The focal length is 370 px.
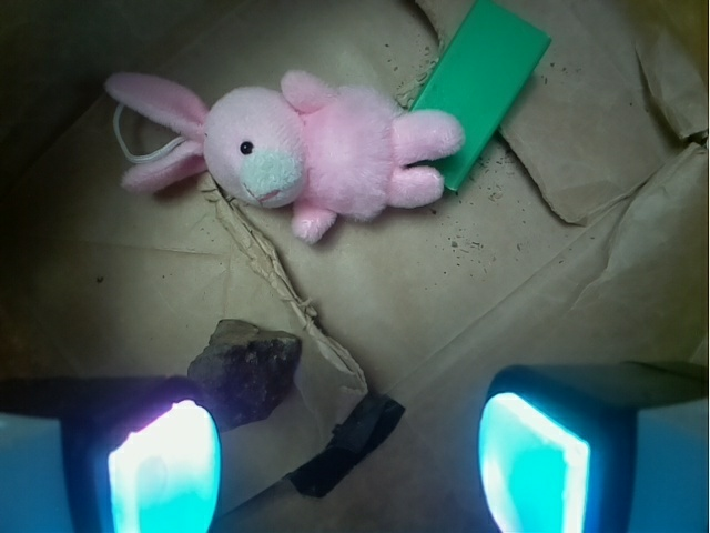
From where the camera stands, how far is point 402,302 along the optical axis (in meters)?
0.154

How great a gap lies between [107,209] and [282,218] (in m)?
0.071

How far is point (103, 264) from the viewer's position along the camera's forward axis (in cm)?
14.4

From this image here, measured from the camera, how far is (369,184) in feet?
0.406

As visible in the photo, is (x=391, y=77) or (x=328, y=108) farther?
(x=391, y=77)

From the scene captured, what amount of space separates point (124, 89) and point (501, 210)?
0.490ft

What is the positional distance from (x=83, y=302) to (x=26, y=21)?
10.4 centimetres

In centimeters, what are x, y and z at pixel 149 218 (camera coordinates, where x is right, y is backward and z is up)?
(-7.6, -14.4, 2.1)

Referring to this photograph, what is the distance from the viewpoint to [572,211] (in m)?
0.149

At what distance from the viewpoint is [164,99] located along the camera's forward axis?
117 millimetres

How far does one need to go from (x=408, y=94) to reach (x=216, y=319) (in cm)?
12.1

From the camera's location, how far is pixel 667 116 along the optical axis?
138mm

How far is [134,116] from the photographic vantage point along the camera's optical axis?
136 mm

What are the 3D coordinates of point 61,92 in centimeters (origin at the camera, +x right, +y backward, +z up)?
(-10.8, -13.2, 7.0)

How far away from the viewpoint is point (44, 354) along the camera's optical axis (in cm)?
14.2

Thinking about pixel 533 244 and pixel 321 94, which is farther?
pixel 533 244

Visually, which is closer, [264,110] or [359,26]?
[264,110]

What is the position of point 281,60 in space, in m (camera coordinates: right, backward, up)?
(-0.024, -0.148, 0.087)

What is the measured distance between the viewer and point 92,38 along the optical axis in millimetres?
127

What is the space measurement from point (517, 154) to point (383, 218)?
6.0 centimetres
